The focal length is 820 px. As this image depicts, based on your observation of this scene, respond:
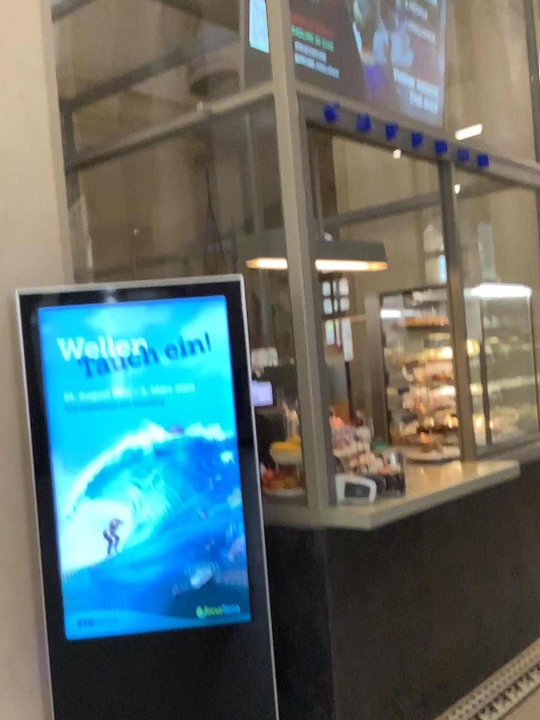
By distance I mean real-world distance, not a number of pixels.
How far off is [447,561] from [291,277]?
5.02 feet

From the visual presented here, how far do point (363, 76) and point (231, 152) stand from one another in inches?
31.6

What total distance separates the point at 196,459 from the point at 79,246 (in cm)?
104

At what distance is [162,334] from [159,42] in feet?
5.82

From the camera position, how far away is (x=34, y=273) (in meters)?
2.99

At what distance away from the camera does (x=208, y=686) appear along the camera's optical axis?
8.94 ft

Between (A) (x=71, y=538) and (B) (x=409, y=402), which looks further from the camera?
(B) (x=409, y=402)

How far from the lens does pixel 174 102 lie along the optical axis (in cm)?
385

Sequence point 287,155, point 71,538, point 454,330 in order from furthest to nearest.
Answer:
point 454,330
point 287,155
point 71,538

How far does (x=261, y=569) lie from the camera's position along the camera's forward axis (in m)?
2.97

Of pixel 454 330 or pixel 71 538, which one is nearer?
pixel 71 538

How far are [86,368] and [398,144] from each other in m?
1.70

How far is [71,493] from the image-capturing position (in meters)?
2.71

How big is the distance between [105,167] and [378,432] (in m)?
1.87

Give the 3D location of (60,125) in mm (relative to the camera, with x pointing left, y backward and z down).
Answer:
(801, -3156, -895)

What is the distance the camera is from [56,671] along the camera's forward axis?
8.98 ft

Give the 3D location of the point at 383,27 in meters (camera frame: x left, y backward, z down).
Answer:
(-0.59, -4.32, -1.74)

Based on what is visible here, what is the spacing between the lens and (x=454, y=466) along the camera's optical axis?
11.5 feet

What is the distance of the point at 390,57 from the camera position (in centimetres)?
436

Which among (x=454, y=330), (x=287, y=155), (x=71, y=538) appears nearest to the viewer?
(x=71, y=538)

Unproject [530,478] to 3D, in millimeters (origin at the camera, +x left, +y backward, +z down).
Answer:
(-1366, -4247, 620)

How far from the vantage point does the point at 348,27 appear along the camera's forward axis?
403 cm
